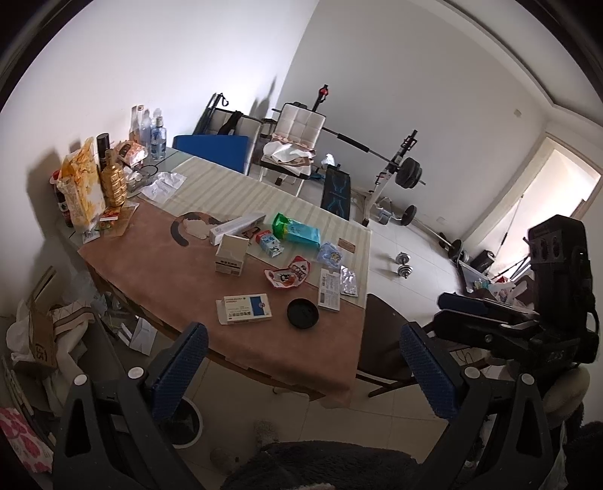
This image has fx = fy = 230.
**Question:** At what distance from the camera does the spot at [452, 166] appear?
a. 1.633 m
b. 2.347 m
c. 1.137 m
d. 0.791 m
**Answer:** b.

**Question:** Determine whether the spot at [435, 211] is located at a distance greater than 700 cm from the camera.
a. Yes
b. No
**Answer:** b.

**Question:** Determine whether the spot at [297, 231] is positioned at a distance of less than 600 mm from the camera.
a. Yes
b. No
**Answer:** b.

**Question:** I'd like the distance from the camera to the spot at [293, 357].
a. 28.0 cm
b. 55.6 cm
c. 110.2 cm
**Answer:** b.

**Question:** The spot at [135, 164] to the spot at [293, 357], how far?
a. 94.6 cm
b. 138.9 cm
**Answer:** a.

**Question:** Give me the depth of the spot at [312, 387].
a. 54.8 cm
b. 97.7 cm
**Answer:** a.

